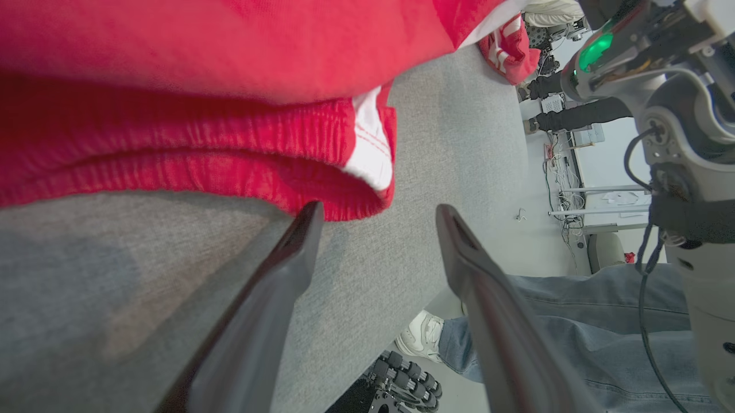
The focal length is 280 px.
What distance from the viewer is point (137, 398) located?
0.252 ft

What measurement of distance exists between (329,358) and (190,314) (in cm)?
7.4

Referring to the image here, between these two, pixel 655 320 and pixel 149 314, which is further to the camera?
pixel 655 320

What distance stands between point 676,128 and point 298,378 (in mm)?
230

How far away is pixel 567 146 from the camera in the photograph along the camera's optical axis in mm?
2800

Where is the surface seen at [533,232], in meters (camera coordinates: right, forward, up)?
(0.976, 1.639, -0.201)

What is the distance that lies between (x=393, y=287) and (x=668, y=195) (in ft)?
0.563

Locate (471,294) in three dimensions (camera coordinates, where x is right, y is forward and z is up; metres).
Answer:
(0.027, 0.073, -0.025)

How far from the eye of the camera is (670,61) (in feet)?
0.428

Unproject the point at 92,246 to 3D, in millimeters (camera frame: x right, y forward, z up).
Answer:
(-73, 70, -13)

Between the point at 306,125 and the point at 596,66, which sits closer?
the point at 306,125

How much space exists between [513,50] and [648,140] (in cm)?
18.3

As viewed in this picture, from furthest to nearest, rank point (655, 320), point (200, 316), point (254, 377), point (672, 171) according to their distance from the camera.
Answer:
point (655, 320), point (672, 171), point (200, 316), point (254, 377)

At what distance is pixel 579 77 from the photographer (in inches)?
7.41

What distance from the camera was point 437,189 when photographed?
8.39 inches

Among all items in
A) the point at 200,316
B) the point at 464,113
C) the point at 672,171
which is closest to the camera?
the point at 200,316

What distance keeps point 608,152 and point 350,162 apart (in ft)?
11.380

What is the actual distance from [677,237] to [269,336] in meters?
0.230

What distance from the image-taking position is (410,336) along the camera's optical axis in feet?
2.044

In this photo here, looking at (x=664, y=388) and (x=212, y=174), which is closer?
(x=212, y=174)

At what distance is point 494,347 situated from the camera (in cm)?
6.2

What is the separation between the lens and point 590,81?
0.177 m

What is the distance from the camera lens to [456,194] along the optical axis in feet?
0.782
